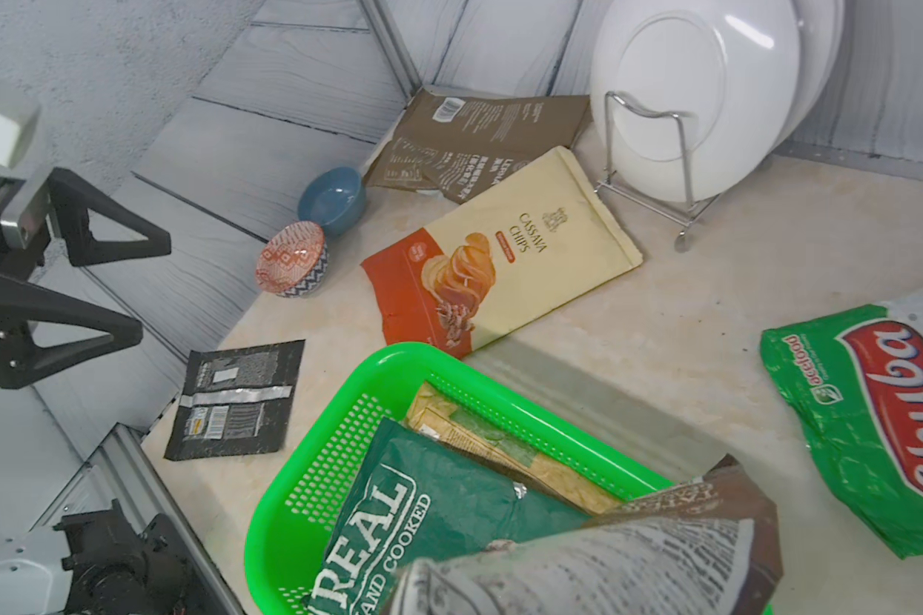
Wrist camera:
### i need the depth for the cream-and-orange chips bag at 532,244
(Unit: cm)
Around 56.8 cm.

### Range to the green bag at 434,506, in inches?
It's 16.5 in away.

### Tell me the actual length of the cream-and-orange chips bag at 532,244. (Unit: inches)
About 11.2 in.

